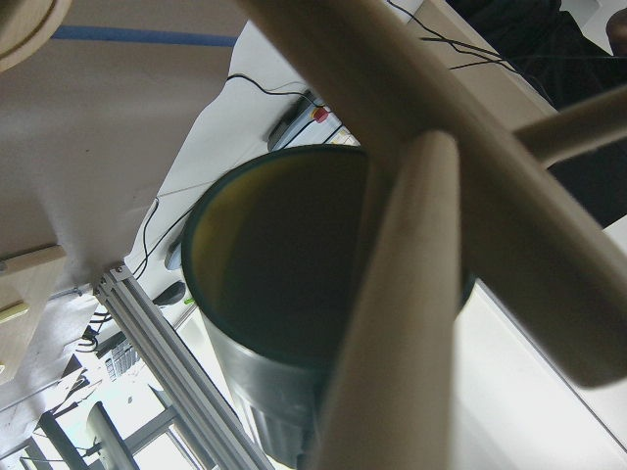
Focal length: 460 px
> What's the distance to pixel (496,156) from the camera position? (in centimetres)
9.1 centimetres
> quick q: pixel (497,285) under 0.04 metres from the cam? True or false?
false
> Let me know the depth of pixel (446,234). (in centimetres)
6.5 centimetres
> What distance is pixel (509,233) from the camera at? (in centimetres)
8.9 centimetres
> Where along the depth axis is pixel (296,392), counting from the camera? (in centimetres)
10.3 centimetres
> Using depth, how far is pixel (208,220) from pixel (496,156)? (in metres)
0.079 metres
